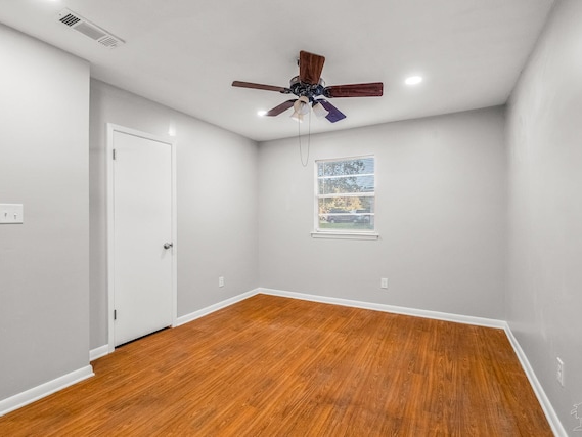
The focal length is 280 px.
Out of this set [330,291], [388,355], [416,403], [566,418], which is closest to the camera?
[566,418]

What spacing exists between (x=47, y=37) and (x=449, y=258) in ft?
14.8

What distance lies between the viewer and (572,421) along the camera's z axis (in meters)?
1.48

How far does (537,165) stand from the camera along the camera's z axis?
205 centimetres

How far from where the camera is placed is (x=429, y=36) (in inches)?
79.4

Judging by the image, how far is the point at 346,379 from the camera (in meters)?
2.33

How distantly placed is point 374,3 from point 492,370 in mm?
3007

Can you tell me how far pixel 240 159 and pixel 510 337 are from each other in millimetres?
4242

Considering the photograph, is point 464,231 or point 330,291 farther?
point 330,291

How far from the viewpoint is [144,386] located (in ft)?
7.49

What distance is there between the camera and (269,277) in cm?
494

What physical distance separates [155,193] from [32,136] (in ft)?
4.15

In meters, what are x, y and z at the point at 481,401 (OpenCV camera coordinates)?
(1.39, 1.33, 2.00)

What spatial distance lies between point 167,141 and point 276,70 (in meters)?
1.68

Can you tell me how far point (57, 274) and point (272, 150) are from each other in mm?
3440

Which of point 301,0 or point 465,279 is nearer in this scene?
point 301,0

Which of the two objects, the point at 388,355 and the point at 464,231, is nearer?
the point at 388,355

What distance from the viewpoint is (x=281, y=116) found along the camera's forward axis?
143 inches

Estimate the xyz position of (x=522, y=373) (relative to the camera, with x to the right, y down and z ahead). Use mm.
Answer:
(1975, 1316, 2326)

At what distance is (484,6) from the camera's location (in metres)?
1.71

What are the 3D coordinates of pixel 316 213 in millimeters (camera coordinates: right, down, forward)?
(427, -85, 4565)

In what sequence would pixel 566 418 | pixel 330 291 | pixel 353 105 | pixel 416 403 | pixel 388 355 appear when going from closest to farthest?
pixel 566 418, pixel 416 403, pixel 388 355, pixel 353 105, pixel 330 291

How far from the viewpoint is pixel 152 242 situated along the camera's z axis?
3.28 m
